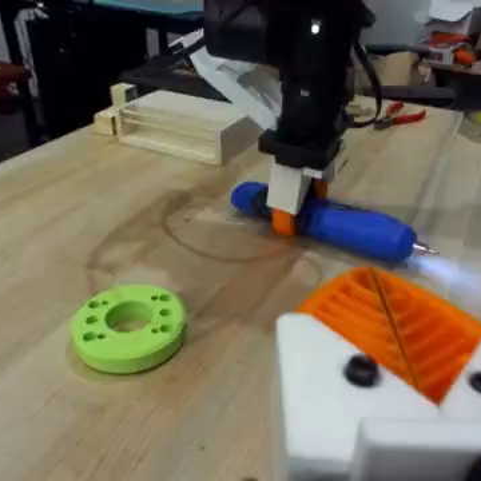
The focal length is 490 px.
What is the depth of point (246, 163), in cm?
68.9
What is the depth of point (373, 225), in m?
0.482
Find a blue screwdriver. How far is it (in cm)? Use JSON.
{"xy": [362, 231], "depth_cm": 48.6}
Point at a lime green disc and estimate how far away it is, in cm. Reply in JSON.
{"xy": [128, 325], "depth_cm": 40.4}
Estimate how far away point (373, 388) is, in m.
0.111
